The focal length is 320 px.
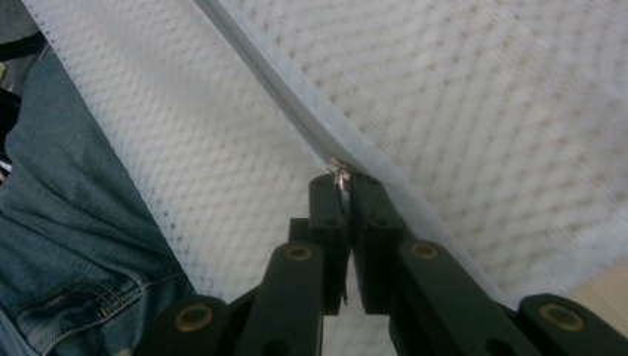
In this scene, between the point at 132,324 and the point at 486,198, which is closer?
the point at 486,198

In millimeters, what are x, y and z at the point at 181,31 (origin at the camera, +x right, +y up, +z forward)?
(-68, 75, 164)

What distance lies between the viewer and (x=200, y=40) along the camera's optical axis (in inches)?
6.38

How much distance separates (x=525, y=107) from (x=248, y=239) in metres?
0.123

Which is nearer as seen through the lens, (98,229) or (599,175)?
(599,175)

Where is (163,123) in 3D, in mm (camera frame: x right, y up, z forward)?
(-76, 27, 163)

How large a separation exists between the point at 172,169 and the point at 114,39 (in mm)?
85

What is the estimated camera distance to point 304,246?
73mm

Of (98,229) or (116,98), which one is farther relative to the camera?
(98,229)

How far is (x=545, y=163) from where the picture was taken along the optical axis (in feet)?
0.394

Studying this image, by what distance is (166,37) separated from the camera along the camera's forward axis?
16.6 centimetres

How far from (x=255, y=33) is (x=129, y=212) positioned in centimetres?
19.7

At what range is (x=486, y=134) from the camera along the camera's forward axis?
0.127 metres

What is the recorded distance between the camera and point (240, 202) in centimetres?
14.2

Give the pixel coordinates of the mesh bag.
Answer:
(480, 89)

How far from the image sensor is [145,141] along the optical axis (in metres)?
0.166

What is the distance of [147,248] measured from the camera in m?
0.270

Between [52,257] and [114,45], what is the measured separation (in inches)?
7.07
